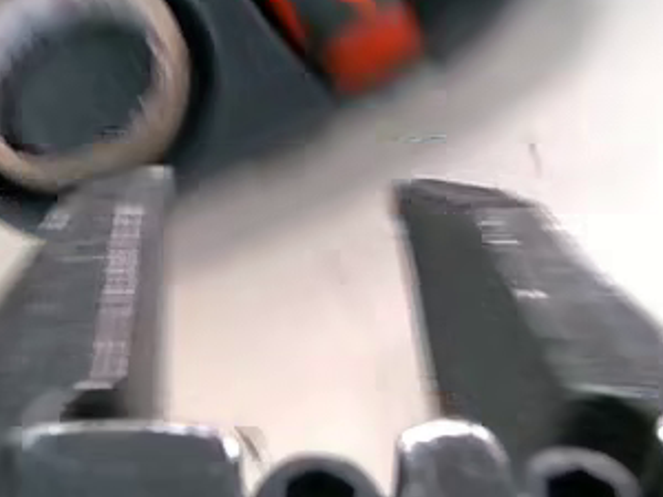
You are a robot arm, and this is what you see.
How far away does the spot at <398, 115> sit from the point where this was shot (metres)? Number only.
0.200
The spot at <560, 376> closer than the spot at <233, 286>? Yes or no?
yes
Which is closest to the camera between the spot at <334, 323> and the spot at <569, 369>?
spot at <569, 369>
For this image, determine the depth of the spot at <78, 319>. (Unit: metres) Number only.
0.069
From the camera's point of view, is the spot at <606, 440> more than 0.1m away? Yes or no?
no
how far is the spot at <398, 115> from the spot at <606, 440> in real life
(Unit: metres) Number only.
0.135
distance the spot at <560, 376> and the spot at <78, 319>
(Unit: metres) Number only.
0.038
Work out how far the spot at <569, 369> is from the spot at <233, 286>. (Unit: metres) Number only.
0.124
